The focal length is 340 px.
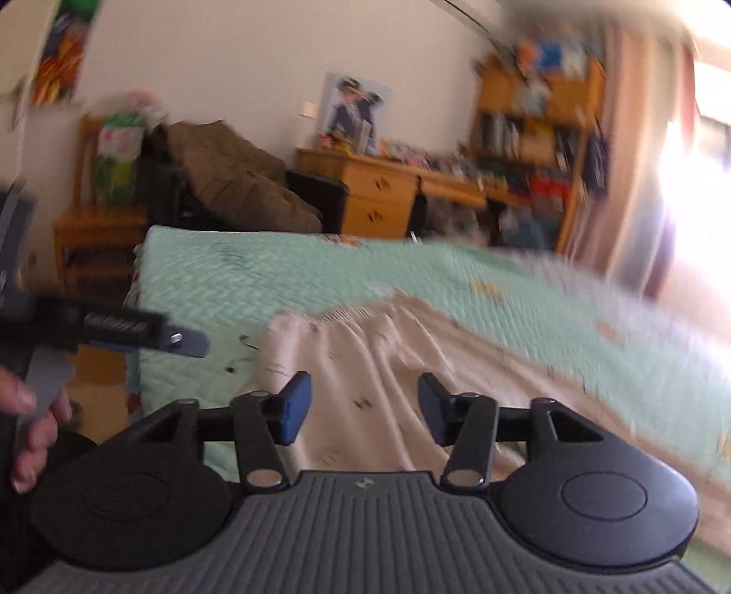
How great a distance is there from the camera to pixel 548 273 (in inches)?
36.12

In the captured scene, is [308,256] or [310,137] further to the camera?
[310,137]

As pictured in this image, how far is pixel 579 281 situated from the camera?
0.94 m

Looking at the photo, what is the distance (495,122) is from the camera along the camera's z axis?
2156mm

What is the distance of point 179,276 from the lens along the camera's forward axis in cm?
38.4

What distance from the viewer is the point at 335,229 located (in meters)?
1.28

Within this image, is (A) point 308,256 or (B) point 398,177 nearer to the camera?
(A) point 308,256

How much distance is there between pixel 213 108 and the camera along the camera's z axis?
4.445 ft

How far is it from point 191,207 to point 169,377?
3.407ft

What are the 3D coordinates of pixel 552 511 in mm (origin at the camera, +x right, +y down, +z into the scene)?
(32, 37, 45)

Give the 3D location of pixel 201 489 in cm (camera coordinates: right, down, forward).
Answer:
(-3.0, 3.4, 5.0)

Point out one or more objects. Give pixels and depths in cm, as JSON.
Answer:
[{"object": "garment", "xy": [388, 352], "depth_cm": 31.3}]

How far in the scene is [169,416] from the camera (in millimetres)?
72

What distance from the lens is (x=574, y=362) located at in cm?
40.3

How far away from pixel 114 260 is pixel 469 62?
263.5 cm

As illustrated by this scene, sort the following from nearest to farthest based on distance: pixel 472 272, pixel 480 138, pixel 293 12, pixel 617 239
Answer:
pixel 472 272
pixel 293 12
pixel 617 239
pixel 480 138

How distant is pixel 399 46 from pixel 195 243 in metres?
2.01

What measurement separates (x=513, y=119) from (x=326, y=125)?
138.6cm
